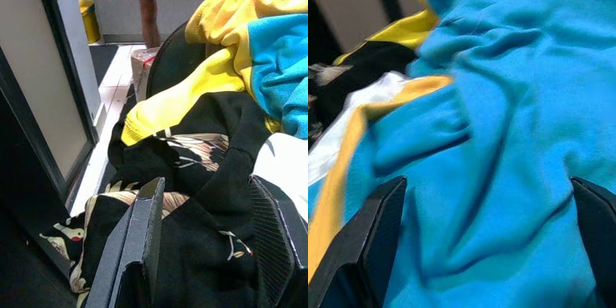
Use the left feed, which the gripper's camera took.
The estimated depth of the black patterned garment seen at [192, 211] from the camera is 156 mm.
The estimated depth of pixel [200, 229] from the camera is 149 mm.
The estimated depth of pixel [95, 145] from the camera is 1077 mm.
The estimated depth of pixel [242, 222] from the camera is 154 mm.
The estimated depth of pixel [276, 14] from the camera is 223 mm.
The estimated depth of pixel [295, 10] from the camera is 216 mm.
